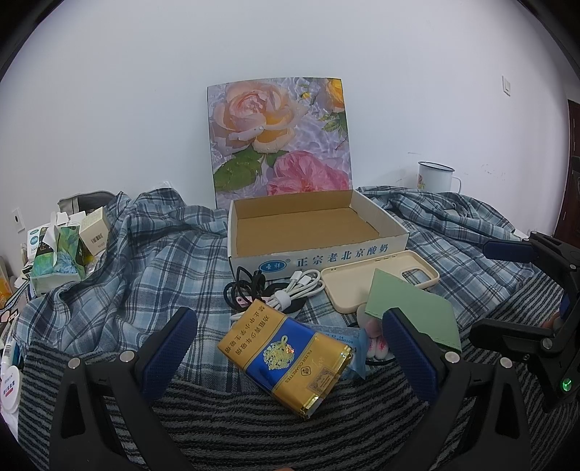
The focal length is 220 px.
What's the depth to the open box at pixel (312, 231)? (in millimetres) around 359mm
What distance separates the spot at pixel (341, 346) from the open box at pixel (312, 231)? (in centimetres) around 24.4cm
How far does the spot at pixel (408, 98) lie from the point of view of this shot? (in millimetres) around 451mm
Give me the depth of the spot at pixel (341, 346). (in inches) around 5.2in
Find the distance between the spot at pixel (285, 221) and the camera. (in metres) around 0.391m
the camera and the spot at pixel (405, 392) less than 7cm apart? no
